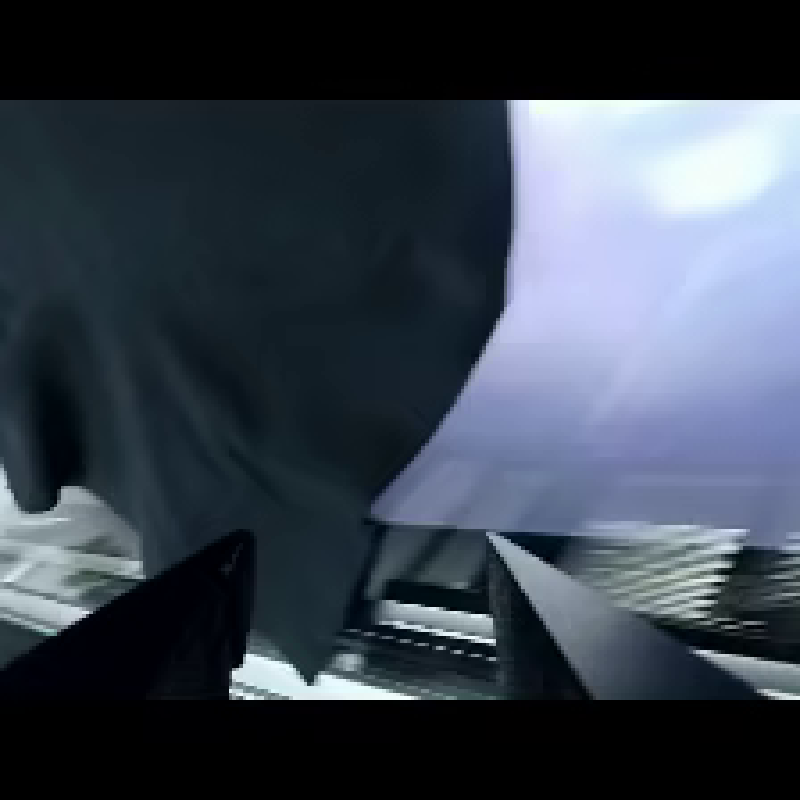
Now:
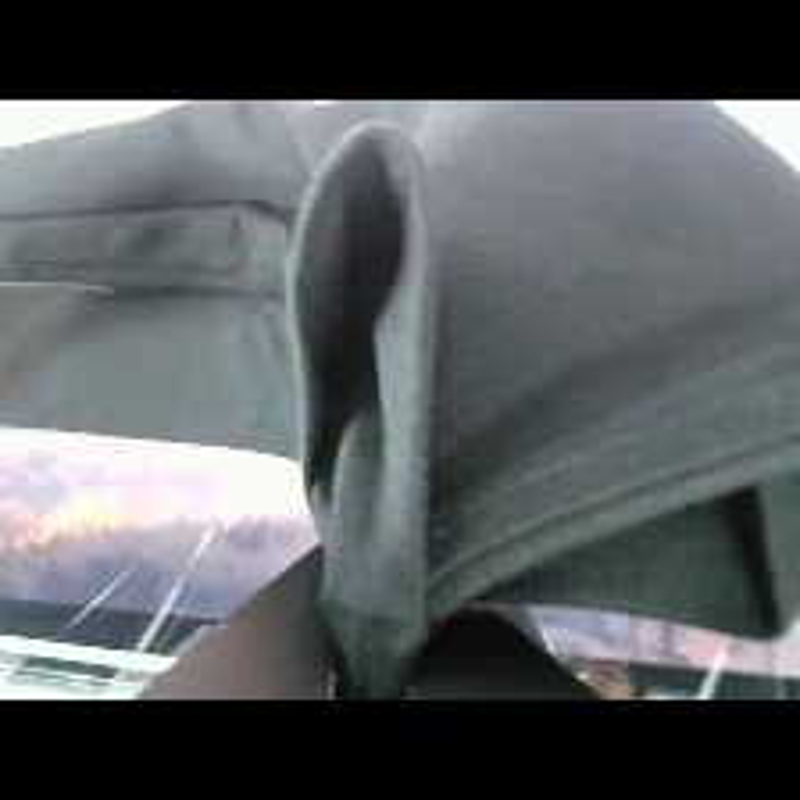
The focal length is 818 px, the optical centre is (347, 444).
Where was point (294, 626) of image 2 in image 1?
on the gripper
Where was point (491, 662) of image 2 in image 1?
on the gripper
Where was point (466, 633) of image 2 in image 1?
on the gripper
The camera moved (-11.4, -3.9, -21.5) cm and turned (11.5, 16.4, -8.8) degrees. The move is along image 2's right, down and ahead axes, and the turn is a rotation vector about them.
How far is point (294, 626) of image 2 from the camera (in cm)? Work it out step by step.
Match in image 1: it moves with the camera, so can't triangulate
Depth by eye ~ 11.8 cm
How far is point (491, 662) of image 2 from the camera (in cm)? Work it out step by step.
Match in image 1: it moves with the camera, so can't triangulate
Depth by eye ~ 10.7 cm
